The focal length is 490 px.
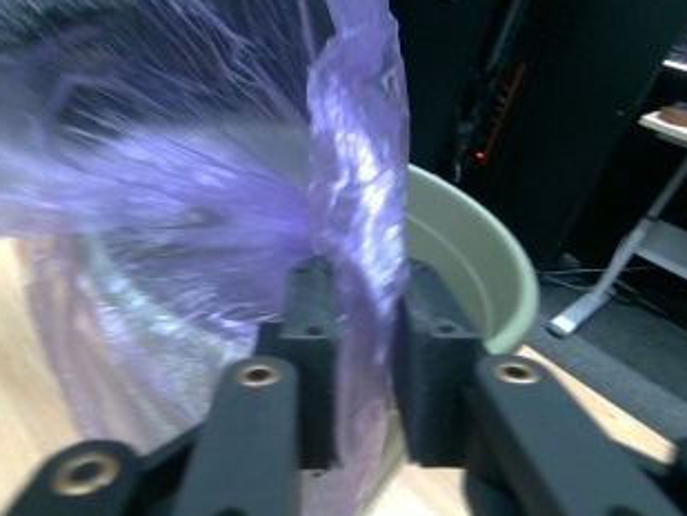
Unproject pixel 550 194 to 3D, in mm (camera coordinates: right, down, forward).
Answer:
(736, -227, 1767)

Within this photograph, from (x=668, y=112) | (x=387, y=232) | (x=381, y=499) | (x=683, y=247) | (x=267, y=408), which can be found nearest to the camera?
(x=267, y=408)

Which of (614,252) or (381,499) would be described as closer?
(381,499)

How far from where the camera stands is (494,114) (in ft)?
6.50

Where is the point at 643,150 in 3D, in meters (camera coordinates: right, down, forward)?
(0.985, -0.355, 1.639)

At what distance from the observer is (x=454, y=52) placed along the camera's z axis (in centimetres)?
152.6

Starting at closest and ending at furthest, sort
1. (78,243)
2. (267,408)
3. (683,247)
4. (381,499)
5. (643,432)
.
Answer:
(267,408) → (78,243) → (381,499) → (643,432) → (683,247)

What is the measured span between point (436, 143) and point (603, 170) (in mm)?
521

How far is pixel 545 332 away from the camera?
168.4cm

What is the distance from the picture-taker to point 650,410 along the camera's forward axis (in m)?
1.49

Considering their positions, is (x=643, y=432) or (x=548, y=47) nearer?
(x=643, y=432)

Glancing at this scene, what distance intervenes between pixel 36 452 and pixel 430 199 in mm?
300

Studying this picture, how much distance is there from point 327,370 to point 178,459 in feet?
0.09

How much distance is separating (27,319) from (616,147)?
5.319 feet

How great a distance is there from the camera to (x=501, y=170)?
204.2cm

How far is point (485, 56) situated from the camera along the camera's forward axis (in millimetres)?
1892

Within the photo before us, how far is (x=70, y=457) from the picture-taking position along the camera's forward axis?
5.9cm

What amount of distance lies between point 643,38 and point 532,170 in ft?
1.82

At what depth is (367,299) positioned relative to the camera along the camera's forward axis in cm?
10.1

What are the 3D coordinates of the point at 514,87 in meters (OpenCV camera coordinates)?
(0.660, -0.659, 1.905)

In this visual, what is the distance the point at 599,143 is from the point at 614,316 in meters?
0.70

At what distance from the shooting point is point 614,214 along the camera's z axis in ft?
6.03
